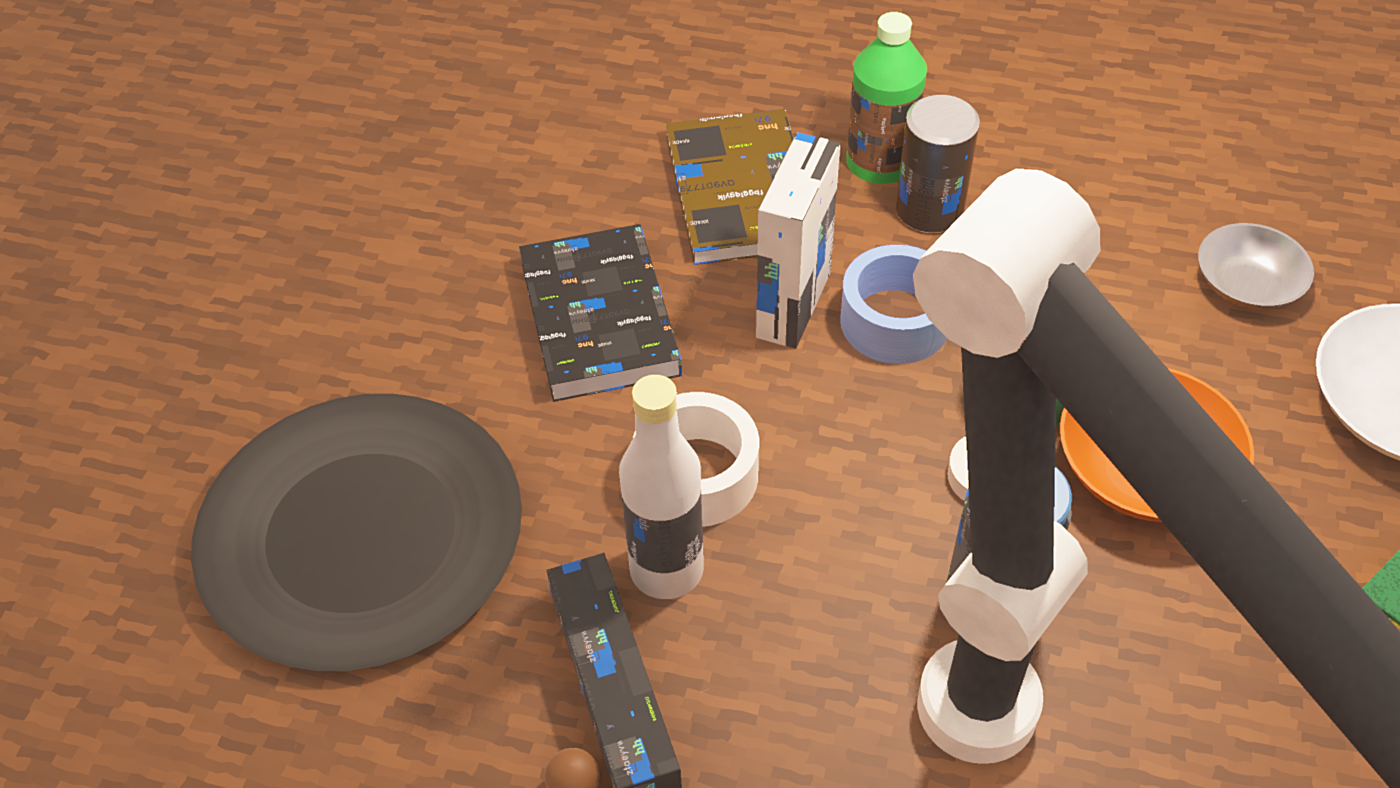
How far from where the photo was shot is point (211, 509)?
1222mm

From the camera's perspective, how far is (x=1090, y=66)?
1.564 meters

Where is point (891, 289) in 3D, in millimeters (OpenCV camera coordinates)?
(178, -97, 1374)

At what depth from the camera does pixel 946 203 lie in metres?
1.384

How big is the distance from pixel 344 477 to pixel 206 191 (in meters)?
0.400

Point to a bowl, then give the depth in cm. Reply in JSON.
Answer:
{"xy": [1255, 266], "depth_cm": 138.0}

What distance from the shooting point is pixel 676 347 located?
51.41 inches

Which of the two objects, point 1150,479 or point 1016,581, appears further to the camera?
point 1016,581

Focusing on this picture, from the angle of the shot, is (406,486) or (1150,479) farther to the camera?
(406,486)

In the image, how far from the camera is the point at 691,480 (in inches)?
42.26

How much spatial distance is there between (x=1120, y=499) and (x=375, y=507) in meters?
0.619

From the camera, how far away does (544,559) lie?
1.203 metres

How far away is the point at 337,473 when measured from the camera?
49.39 inches

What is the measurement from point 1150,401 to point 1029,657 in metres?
0.339

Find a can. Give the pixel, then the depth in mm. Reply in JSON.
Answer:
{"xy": [936, 162], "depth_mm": 1342}

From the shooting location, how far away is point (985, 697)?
3.421ft

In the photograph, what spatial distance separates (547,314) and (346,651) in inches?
14.11

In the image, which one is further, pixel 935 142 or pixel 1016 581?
pixel 935 142

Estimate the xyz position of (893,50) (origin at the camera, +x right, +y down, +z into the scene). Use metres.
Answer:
(0.178, -0.315, 1.355)
